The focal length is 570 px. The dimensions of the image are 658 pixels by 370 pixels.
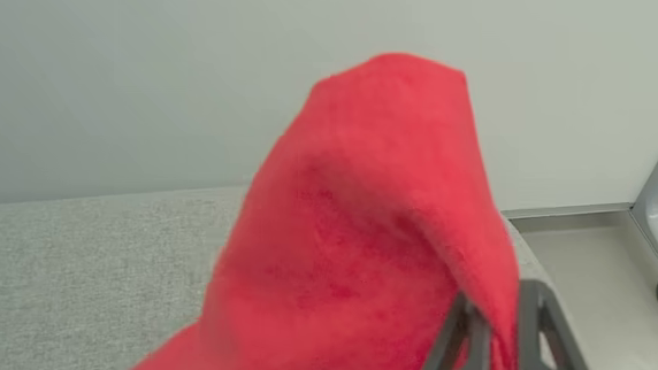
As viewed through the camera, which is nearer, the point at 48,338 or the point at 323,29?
the point at 48,338

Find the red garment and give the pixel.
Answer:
[298,360]

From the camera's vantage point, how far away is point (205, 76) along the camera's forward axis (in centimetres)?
63.9

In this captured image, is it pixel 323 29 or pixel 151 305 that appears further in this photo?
pixel 323 29

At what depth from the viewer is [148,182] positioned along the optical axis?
2.361ft

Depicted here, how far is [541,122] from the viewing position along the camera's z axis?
0.73 m

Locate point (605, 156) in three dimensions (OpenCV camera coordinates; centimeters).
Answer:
(40.8, -4.8, 79.4)

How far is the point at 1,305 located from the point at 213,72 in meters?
0.35

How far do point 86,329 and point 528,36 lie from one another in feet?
1.75

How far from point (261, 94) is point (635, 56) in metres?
0.46

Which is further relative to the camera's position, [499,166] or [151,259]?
[499,166]

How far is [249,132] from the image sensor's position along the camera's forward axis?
0.69m

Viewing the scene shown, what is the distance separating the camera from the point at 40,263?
1.182 ft

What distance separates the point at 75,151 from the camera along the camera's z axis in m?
0.68

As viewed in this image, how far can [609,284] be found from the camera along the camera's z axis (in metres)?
0.87

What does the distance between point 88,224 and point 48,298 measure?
6.1 cm

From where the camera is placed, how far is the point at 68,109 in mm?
647

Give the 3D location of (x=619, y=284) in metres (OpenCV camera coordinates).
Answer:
(0.483, 0.164, 0.869)
